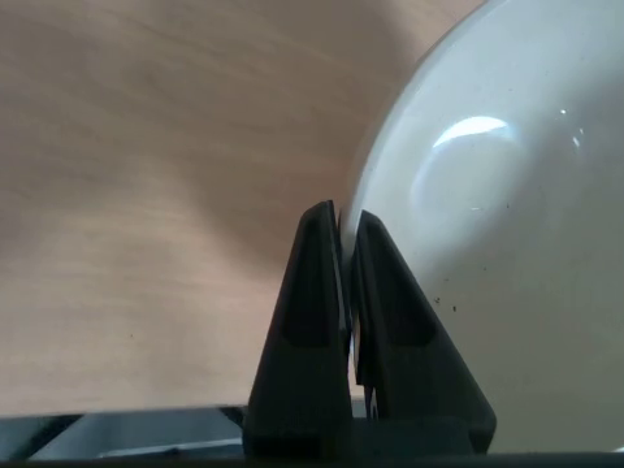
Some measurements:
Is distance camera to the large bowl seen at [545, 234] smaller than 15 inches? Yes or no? yes
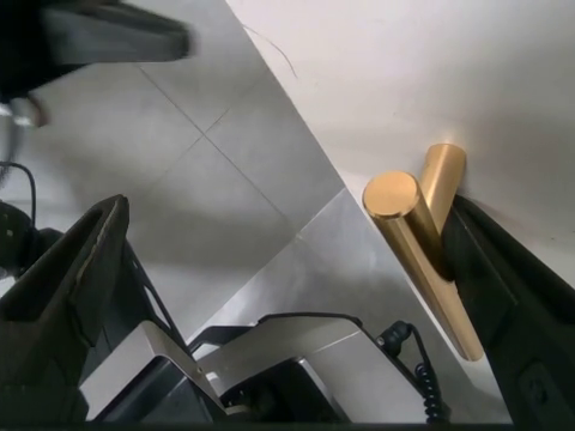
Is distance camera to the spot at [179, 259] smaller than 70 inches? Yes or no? yes
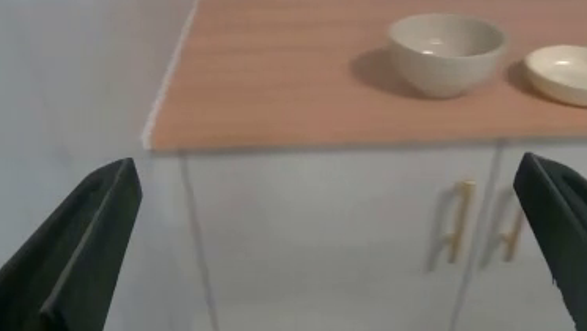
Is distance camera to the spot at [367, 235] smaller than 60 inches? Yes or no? yes
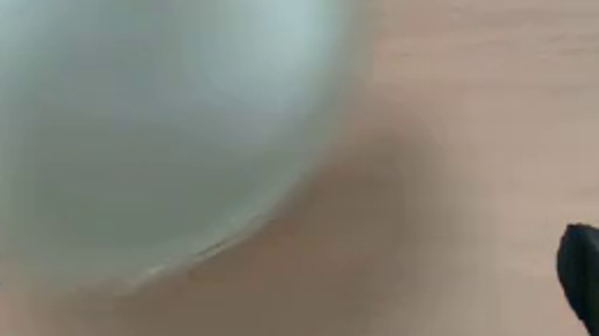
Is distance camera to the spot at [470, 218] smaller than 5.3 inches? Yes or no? no
